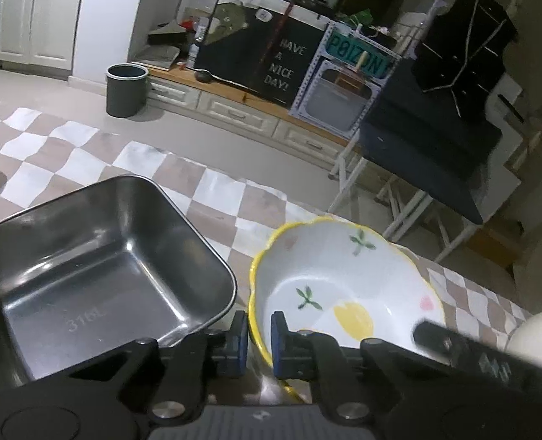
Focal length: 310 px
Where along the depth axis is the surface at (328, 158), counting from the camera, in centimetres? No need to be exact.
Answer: 187 cm
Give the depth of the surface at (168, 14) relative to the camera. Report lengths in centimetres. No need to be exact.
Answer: 170 cm
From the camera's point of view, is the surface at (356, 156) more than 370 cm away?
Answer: no
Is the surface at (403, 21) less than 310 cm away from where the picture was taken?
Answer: yes
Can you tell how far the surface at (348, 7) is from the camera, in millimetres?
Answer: 1510 mm
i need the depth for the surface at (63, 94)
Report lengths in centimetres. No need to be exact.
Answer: 158 cm
